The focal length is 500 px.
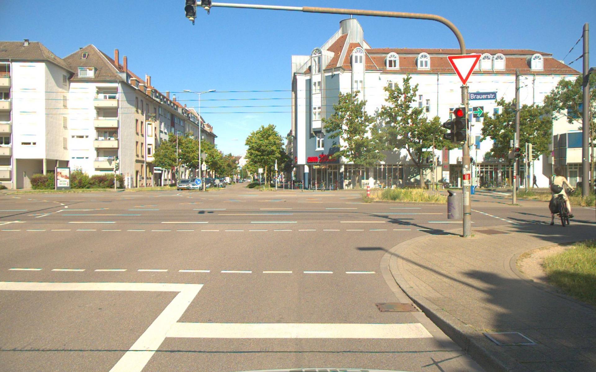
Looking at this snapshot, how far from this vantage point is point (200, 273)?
8195mm

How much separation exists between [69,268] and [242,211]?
12.9 metres

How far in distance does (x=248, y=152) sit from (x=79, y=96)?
80.9 feet

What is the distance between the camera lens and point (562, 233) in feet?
42.2

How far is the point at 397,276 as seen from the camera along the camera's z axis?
8171 mm

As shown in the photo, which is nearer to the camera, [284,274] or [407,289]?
[407,289]

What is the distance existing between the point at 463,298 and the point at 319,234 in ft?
23.5

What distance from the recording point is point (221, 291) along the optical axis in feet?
23.0

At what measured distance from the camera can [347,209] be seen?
72.6ft

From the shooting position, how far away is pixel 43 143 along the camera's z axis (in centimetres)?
6073

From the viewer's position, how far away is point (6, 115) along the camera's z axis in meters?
61.7

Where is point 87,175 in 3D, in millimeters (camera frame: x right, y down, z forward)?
(-26613, -916, 61854)

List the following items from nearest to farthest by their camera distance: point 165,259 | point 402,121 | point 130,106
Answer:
point 165,259 < point 402,121 < point 130,106

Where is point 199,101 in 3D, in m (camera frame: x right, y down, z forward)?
(-10.58, -7.91, 51.21)

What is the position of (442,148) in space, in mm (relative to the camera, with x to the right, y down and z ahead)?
(14969, -3475, 53730)

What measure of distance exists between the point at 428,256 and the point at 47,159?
61.2m

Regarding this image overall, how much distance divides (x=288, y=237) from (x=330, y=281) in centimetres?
528

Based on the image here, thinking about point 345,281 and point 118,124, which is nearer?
point 345,281

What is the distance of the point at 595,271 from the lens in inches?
294

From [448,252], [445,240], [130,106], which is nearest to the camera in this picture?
[448,252]

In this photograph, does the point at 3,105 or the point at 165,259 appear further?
the point at 3,105

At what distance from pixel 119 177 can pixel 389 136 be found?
35568mm

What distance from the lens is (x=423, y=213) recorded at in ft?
65.2
